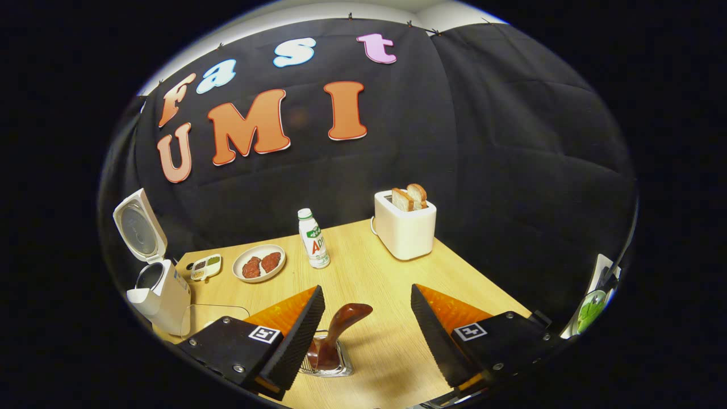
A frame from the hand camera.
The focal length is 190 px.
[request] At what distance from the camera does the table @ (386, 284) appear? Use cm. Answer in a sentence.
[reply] The z-distance from the camera to the table @ (386, 284) is 41.4 cm.
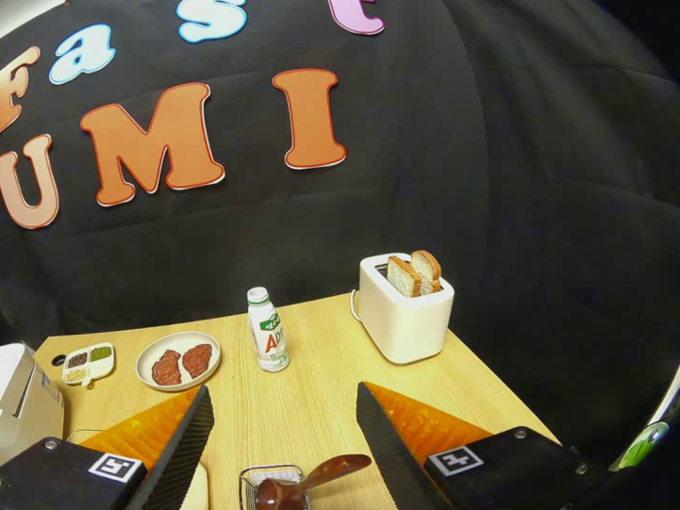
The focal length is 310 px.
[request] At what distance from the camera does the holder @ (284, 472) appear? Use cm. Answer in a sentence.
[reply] The z-distance from the camera to the holder @ (284, 472) is 32.2 cm.
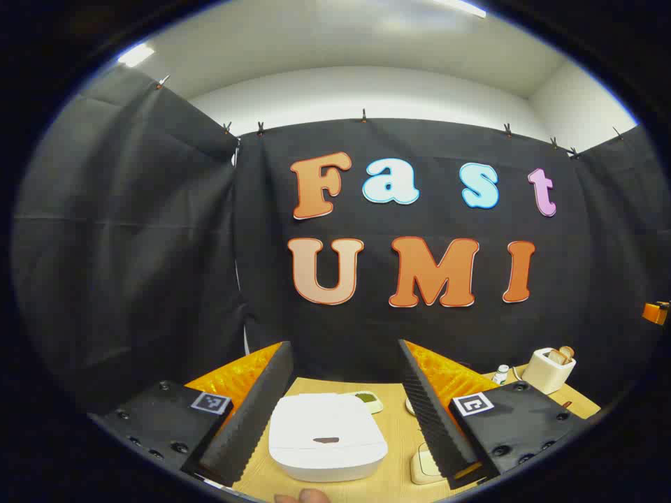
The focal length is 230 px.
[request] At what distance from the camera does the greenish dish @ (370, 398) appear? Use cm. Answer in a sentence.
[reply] The z-distance from the camera to the greenish dish @ (370, 398) is 55.7 cm.
